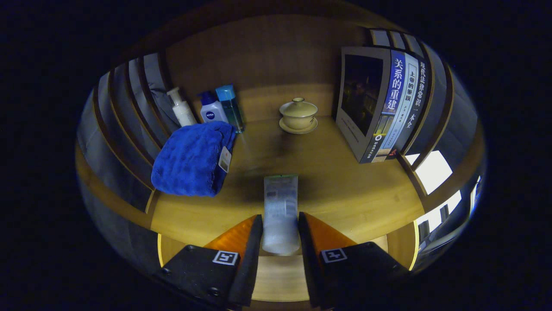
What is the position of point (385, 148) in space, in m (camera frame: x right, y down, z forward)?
(0.196, -0.027, 0.208)

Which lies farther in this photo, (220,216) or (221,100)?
(221,100)

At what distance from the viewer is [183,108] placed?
0.271 metres

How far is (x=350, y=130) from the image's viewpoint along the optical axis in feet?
0.868

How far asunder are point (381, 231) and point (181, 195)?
35.1 cm

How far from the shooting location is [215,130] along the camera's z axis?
0.820ft

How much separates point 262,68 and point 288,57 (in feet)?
0.229

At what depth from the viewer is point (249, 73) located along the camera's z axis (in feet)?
0.869

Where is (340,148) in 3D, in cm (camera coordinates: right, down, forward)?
(12.7, -3.1, 27.7)

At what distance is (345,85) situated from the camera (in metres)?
0.236

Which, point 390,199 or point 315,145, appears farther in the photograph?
point 315,145

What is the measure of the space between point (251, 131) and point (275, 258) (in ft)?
1.044

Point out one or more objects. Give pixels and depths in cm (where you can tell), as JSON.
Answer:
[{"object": "blue cap", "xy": [206, 98], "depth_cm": 26.2}, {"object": "white pump bottle", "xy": [181, 110], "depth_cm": 27.0}, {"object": "wooden back panel", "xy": [267, 56], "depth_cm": 23.2}, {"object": "tabletop", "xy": [345, 190], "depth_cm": 20.6}, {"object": "tube", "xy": [280, 214]}, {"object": "tall clear blue bottle", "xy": [230, 108]}]

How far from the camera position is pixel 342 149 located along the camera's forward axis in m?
0.274

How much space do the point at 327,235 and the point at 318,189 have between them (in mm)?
122

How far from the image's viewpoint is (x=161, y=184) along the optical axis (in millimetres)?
194

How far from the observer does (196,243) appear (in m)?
0.154
